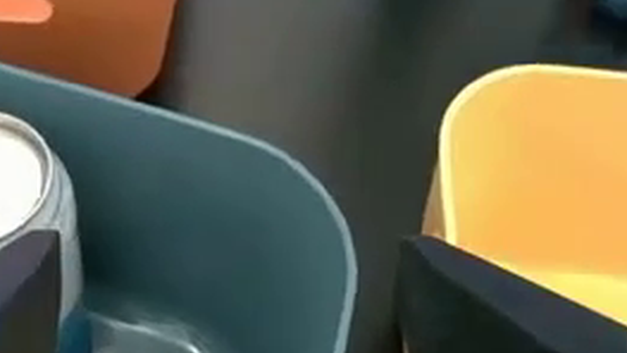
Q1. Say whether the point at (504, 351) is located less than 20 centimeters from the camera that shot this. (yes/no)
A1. yes

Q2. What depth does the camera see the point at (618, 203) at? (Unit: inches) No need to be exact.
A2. 15

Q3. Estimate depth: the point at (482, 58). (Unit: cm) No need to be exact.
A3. 49

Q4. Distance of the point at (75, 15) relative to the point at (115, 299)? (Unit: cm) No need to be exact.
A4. 13

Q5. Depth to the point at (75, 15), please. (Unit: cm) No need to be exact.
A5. 34

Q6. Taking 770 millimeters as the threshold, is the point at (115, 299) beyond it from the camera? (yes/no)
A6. no

